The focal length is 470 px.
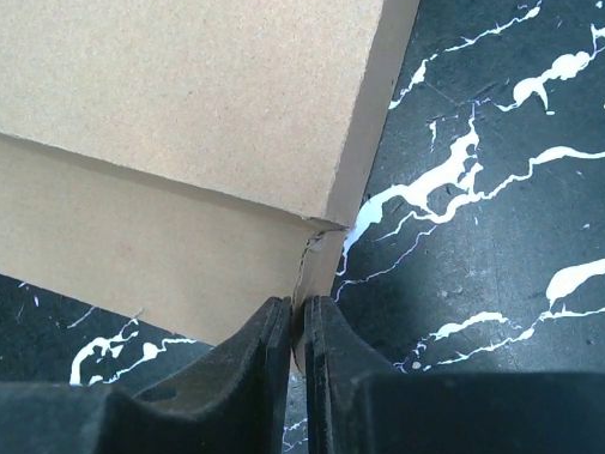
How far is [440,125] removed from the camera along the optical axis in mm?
174

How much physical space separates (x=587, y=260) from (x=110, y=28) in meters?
0.168

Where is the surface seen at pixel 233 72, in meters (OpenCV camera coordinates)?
(-0.018, -0.040, 0.124)

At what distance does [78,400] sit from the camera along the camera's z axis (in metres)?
0.032

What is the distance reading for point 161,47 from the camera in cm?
12.9

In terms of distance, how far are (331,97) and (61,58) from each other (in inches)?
3.07

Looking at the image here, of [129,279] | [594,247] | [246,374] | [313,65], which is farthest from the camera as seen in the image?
[129,279]

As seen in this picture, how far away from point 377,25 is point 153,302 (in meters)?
0.134

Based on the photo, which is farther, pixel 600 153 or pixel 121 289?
pixel 121 289

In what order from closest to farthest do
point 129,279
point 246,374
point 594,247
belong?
point 246,374, point 594,247, point 129,279

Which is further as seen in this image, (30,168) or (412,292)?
(30,168)

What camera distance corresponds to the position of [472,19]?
173mm

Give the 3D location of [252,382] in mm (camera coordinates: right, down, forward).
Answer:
(-9, 27, 81)

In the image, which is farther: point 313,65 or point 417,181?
point 417,181

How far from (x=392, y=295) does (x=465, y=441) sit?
0.146m

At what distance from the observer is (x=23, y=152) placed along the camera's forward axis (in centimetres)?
20.3

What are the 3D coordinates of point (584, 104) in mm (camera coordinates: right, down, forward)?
(99, -43, 163)

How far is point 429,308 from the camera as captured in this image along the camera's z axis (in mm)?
171

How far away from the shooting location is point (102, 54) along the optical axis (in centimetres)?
13.3

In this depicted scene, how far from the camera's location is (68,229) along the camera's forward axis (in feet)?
0.655

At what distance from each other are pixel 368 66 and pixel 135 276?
12.7cm

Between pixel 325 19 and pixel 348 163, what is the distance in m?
0.036

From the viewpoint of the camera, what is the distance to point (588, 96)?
0.163 metres
